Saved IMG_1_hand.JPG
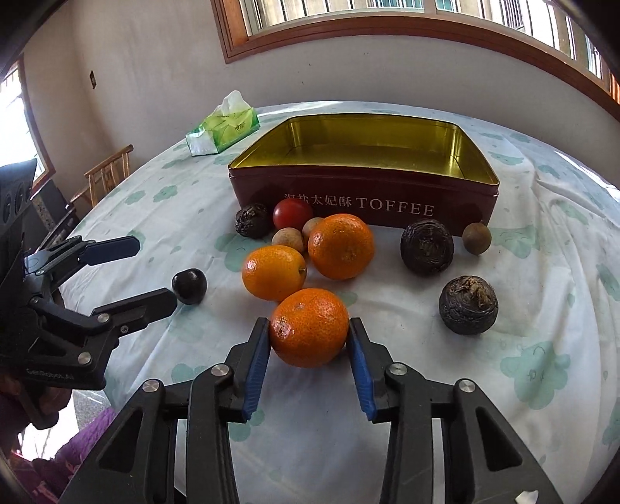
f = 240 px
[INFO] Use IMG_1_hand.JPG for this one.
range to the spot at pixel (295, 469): 8.3 cm
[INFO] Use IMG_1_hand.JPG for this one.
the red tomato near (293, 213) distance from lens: 17.7 cm
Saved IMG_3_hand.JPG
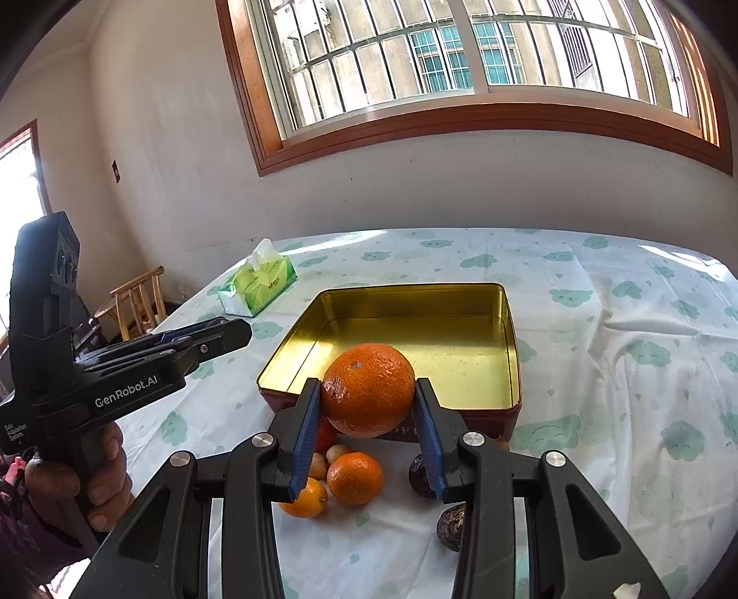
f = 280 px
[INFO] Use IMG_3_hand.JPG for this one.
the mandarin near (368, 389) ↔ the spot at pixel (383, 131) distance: 72.3 cm
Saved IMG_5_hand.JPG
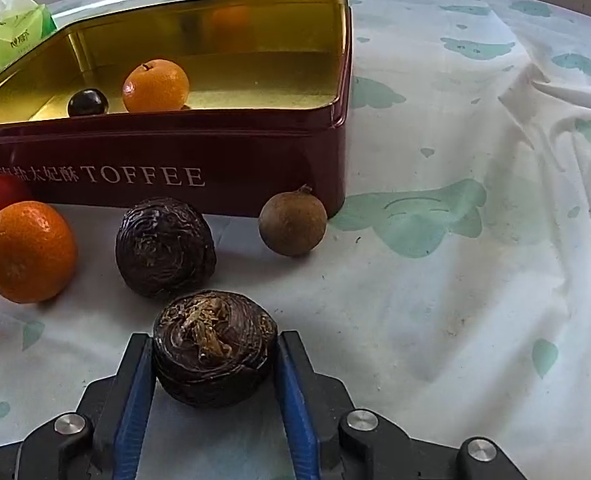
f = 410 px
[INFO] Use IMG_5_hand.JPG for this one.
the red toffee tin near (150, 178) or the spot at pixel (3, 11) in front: The red toffee tin near (150, 178)
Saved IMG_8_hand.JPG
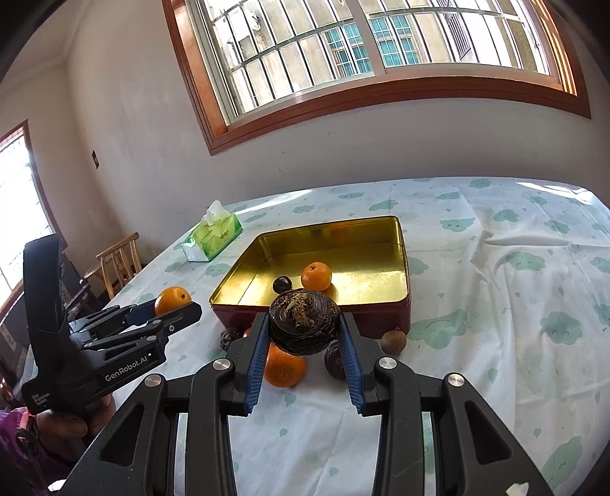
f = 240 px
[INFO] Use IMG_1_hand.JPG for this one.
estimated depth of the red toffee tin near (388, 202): 17.0 cm
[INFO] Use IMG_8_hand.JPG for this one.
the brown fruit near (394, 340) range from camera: 19.2 cm
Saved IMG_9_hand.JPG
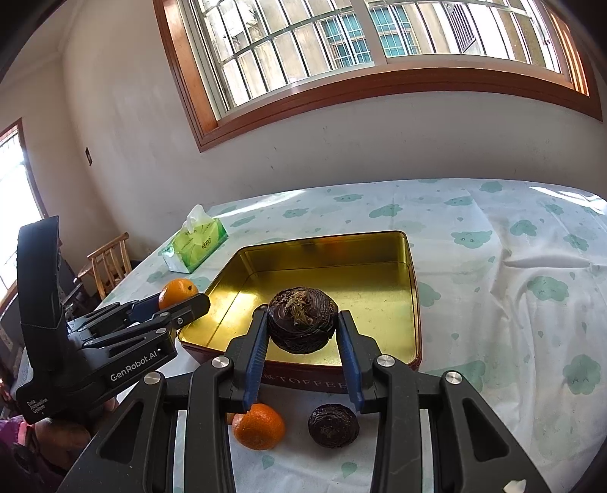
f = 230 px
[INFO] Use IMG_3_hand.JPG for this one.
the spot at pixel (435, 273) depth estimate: 44.9 cm
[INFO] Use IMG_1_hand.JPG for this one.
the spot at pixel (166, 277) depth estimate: 18.6 cm
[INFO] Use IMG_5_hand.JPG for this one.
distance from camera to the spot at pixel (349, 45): 18.9 cm
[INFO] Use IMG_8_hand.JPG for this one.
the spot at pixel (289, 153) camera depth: 78.3 cm
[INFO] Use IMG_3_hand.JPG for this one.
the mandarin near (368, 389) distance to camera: 10.2 cm
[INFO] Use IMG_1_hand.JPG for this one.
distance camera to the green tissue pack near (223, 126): 36.9 cm
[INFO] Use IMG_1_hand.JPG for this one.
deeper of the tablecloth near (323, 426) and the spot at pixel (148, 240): The spot at pixel (148, 240)
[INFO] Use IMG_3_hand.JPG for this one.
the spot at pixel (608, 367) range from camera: 21.1 cm
